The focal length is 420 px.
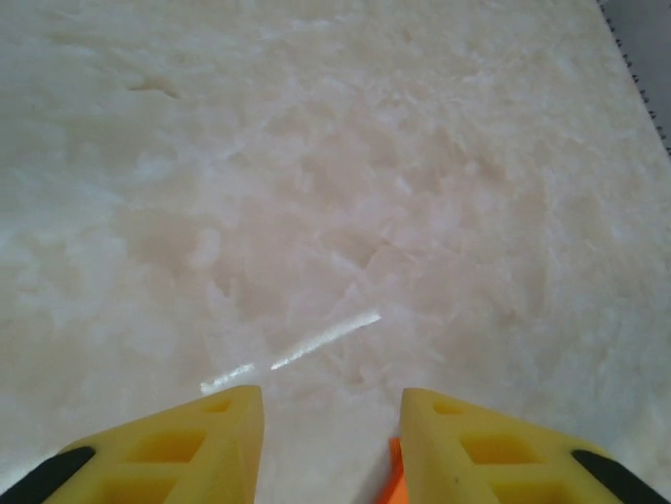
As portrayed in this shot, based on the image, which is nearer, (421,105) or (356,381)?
(356,381)

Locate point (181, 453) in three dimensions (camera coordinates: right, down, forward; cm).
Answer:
(-2.7, 3.6, 7.3)

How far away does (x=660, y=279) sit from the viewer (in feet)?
1.502

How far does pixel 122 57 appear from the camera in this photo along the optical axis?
9.65 inches

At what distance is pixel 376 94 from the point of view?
332mm

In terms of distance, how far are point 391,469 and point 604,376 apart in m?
0.238

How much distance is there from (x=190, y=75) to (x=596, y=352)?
40.6cm

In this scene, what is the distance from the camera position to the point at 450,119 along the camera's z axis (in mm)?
363

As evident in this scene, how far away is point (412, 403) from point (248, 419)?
1.27 inches

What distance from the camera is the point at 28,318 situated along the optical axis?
0.194 metres

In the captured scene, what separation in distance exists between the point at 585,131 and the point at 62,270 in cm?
50.9

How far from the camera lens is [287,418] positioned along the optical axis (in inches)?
9.36

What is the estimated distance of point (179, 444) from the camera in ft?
0.236

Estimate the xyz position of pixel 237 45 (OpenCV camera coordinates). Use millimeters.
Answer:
(-67, -142, 283)

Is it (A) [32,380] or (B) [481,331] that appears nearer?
(A) [32,380]

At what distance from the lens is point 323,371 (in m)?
0.255

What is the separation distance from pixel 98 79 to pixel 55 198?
0.076 metres

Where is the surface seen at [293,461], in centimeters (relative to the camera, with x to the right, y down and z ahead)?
(-2.4, 11.9, 23.4)

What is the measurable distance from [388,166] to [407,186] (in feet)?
0.070

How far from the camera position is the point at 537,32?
0.467 metres

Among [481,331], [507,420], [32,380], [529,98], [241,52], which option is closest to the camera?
[507,420]

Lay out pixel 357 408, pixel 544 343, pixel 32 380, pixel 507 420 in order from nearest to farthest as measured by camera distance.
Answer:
pixel 507 420
pixel 32 380
pixel 357 408
pixel 544 343

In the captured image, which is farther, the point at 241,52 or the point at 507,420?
the point at 241,52
